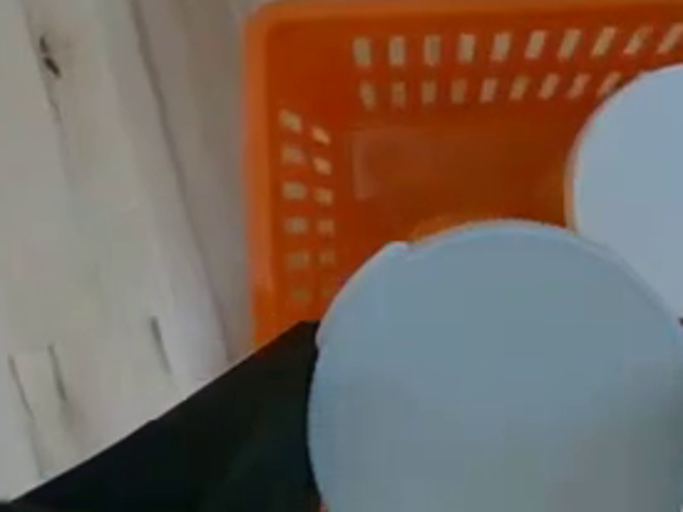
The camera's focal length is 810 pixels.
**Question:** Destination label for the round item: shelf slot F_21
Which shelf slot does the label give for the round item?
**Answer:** The label gives shelf slot F_21.

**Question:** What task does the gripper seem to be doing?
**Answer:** Moving round white objects into or out of a basket

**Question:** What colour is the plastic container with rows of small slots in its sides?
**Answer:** Orange

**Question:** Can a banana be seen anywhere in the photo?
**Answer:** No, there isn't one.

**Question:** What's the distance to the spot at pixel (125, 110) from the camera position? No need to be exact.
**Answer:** around 21 centimeters

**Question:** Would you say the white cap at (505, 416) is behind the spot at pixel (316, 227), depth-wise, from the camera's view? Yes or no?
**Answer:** no

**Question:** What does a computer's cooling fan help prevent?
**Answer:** It helps prevent the computer's parts from overheating.

